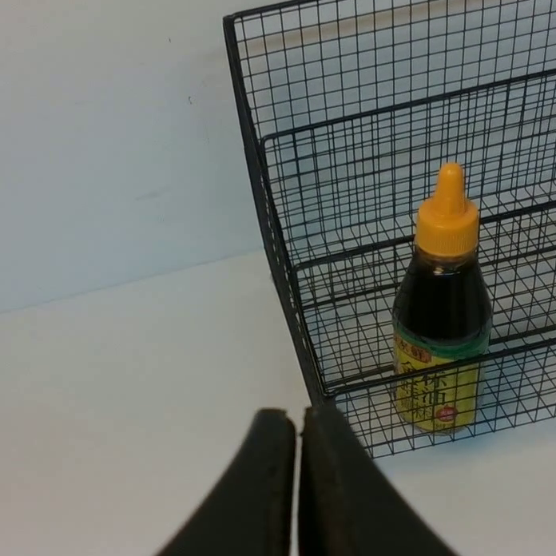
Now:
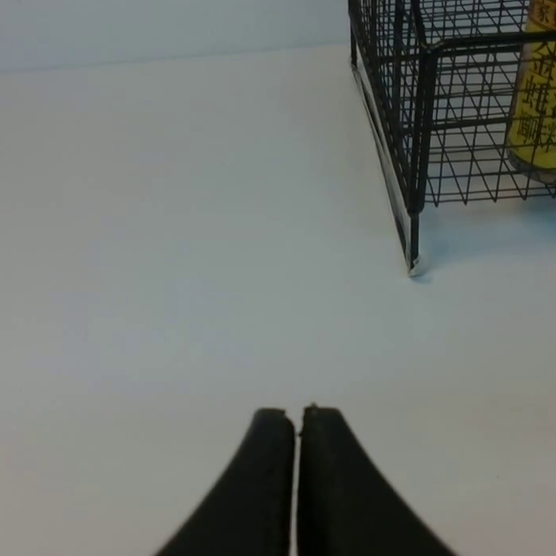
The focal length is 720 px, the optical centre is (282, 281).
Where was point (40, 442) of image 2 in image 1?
out of view
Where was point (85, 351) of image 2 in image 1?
out of view
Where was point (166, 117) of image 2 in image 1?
[130, 350]
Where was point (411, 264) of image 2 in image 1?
hidden
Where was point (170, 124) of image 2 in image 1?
[134, 358]
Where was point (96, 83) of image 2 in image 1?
[64, 317]
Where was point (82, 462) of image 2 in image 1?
out of view
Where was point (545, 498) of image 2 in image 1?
out of view
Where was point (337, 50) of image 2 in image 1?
[260, 254]
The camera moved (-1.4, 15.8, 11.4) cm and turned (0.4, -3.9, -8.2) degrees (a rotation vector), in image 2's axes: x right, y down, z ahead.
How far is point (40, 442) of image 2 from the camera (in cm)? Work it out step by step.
In image 1: out of view, so can't triangulate
Depth by eye ≈ 29.3 cm
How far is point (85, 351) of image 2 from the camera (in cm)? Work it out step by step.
In image 1: out of view, so can't triangulate
Depth by eye ≈ 33.0 cm
